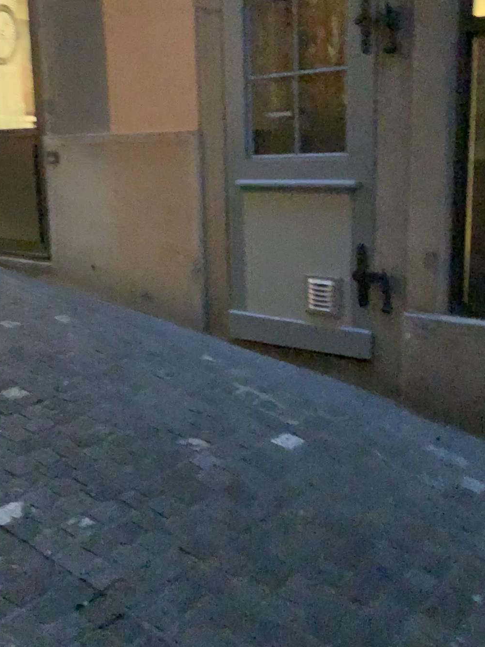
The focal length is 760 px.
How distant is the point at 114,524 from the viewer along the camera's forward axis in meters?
2.50

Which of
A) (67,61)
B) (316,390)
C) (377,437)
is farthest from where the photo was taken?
(67,61)

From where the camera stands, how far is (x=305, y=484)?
281 centimetres

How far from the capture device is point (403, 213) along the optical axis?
3.38 meters

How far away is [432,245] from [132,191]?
189 cm

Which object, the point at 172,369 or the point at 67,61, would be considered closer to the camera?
the point at 172,369

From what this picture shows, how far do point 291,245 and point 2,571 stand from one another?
2120 millimetres

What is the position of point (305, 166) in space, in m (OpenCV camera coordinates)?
(0.31, -0.76, 3.66)

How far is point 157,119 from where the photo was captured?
423 centimetres

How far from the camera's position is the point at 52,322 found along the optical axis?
14.1 feet

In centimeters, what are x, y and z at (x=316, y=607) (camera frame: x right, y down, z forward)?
(21, 79, 217)

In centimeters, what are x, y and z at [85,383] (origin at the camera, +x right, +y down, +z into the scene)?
(-73, 28, 355)

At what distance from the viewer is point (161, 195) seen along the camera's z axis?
14.0 ft

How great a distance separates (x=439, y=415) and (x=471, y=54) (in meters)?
1.54

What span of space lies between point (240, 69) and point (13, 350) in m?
1.83

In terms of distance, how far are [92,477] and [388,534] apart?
105cm

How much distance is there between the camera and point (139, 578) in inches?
88.3

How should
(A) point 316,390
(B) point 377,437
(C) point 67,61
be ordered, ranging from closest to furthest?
(B) point 377,437 < (A) point 316,390 < (C) point 67,61

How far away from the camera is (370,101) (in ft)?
11.1

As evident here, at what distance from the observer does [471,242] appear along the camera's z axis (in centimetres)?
325

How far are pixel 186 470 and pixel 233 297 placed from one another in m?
1.44

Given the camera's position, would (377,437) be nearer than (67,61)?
Yes
